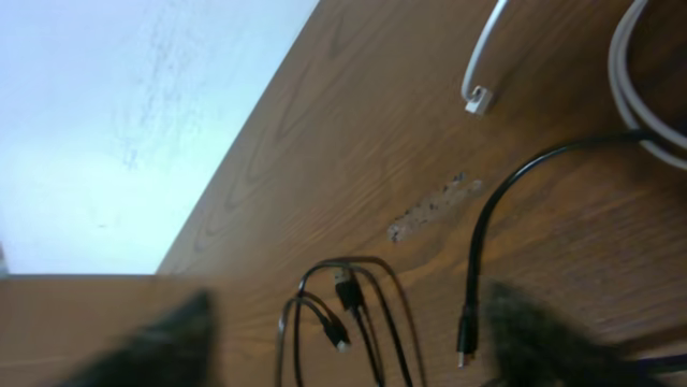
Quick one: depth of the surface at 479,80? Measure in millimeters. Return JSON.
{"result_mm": 213}

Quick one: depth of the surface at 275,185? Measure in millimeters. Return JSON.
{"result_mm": 438}

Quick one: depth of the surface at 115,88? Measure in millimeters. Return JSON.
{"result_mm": 462}

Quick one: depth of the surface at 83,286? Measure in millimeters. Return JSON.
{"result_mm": 1011}

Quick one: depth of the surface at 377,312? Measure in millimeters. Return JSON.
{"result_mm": 256}

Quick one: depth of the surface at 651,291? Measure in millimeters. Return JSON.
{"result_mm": 134}

